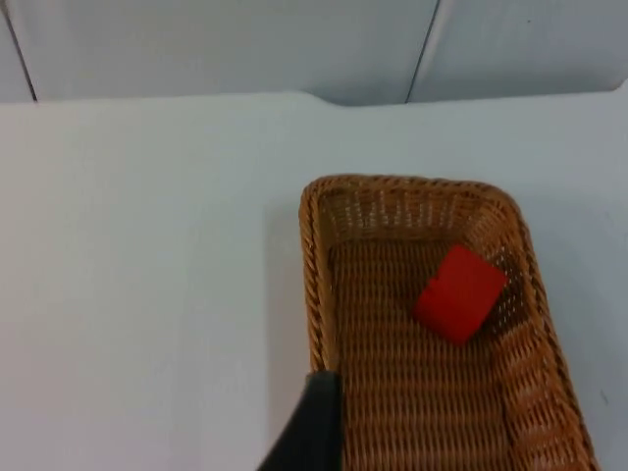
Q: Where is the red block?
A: In the brown basket
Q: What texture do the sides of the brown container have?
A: The sides have a woven, wicker-like texture.
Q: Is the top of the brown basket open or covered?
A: Open
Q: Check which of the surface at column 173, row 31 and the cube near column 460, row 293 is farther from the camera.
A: the surface at column 173, row 31
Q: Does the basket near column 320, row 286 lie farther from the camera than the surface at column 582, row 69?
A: nope
